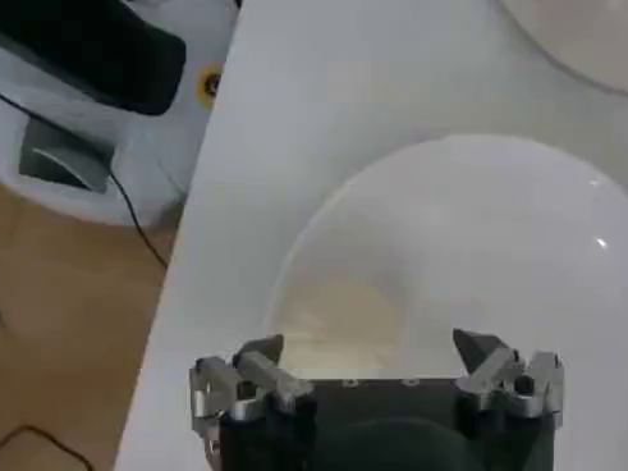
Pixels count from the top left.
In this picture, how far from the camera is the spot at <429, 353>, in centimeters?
28.6 centimetres
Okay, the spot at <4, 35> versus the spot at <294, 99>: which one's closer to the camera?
the spot at <294, 99>
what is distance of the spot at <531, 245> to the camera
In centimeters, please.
29.3 centimetres
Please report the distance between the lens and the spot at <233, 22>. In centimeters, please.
85.6 centimetres
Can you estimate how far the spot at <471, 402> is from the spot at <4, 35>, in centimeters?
75.2 centimetres
